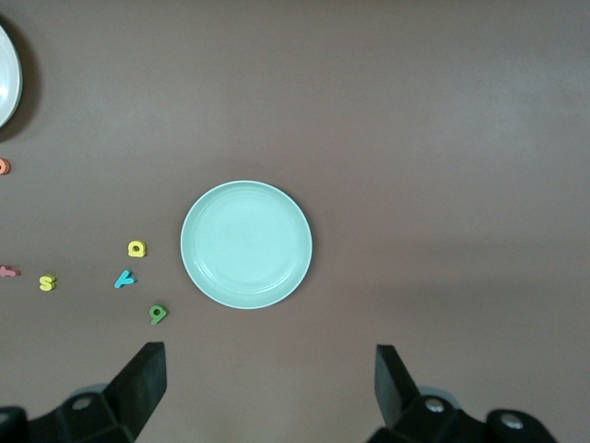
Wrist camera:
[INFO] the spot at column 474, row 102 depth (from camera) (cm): 52
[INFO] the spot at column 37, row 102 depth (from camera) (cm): 53
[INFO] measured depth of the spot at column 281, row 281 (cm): 56
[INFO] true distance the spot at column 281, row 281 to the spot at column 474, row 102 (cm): 39
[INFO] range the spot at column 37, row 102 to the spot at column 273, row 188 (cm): 38
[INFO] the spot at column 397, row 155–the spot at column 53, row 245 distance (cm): 56
